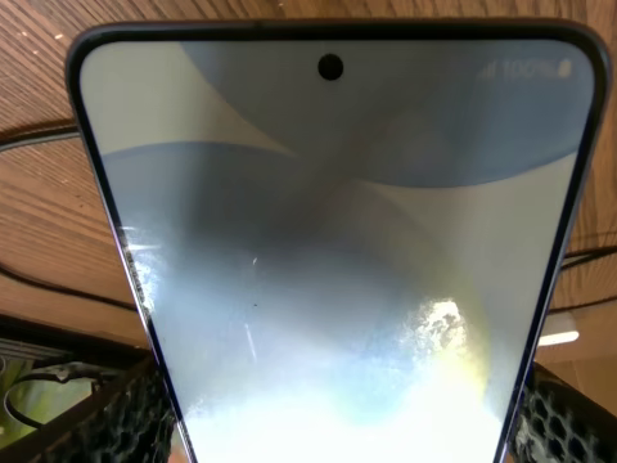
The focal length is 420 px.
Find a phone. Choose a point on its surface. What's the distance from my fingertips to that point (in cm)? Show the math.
Where the fingertips would meet: at (346, 380), depth: about 9.5 cm
Phone: at (339, 161), depth: about 6.2 cm
Ahead = object depth - fingertip depth = 6.2 - 9.5 = -3.3 cm
Right of the fingertips: about -0.1 cm
Down from the fingertips: about -4.4 cm
Straight-line distance = sqrt(ahead^2 + right^2 + down^2) = sqrt((-3.3)^2 + (-0.1)^2 + (-4.4)^2) = 5.5 cm
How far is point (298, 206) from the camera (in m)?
0.066
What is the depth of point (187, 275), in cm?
7.3
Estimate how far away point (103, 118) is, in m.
0.061
